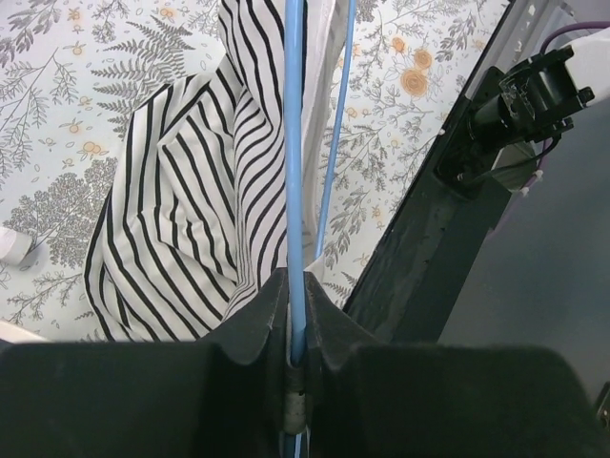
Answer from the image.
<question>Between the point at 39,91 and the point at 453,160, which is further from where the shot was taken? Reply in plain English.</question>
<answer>Of the point at 453,160 and the point at 39,91, the more distant from the viewpoint is the point at 453,160.</answer>
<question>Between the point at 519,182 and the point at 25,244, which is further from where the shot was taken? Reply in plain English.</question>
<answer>Of the point at 25,244 and the point at 519,182, the more distant from the viewpoint is the point at 519,182.</answer>
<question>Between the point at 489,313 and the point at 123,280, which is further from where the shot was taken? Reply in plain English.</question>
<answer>Of the point at 123,280 and the point at 489,313, the more distant from the viewpoint is the point at 489,313.</answer>
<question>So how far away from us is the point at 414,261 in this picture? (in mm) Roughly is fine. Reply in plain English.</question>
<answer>The depth of the point at 414,261 is 460 mm.</answer>
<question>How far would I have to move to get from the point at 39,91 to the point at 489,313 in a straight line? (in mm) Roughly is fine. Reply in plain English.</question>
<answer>The real-world distance between the point at 39,91 and the point at 489,313 is approximately 580 mm.</answer>
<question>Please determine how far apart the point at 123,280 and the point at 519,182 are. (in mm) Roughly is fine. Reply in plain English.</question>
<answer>The direct distance between the point at 123,280 and the point at 519,182 works out to 521 mm.</answer>
